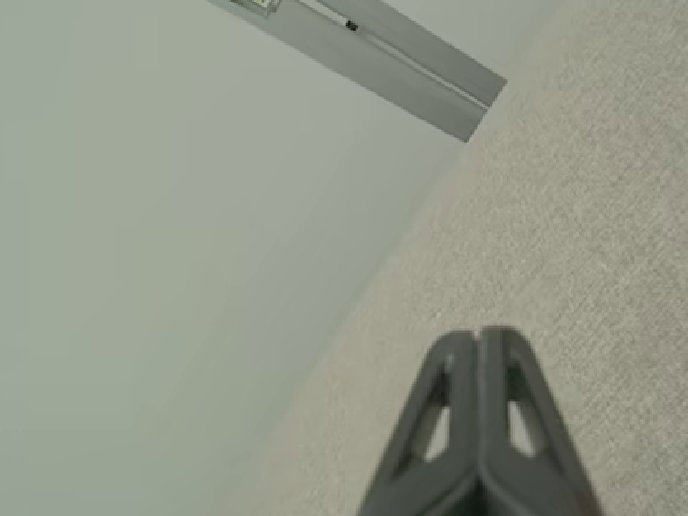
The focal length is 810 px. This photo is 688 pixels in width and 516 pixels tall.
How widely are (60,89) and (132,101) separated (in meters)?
0.05

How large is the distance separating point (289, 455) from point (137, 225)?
0.30m

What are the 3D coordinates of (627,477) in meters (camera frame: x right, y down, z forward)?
(0.081, 0.064, 0.224)

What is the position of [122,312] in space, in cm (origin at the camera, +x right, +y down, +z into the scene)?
(-20.0, 5.1, 77.3)

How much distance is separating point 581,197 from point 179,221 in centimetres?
46.9

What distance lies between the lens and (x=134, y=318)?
778mm

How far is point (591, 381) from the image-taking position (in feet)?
0.85

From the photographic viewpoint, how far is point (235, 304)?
2.554 ft

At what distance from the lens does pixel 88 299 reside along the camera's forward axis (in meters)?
0.76

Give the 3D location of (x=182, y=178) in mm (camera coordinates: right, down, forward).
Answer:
(-135, -65, 711)

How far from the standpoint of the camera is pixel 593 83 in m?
0.37

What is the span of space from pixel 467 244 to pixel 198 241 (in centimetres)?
37.6

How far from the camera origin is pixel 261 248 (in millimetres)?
751

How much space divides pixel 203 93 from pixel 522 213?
0.37m

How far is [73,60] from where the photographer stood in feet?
2.15

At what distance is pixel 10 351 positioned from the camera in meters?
0.78

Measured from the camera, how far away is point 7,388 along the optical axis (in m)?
0.80
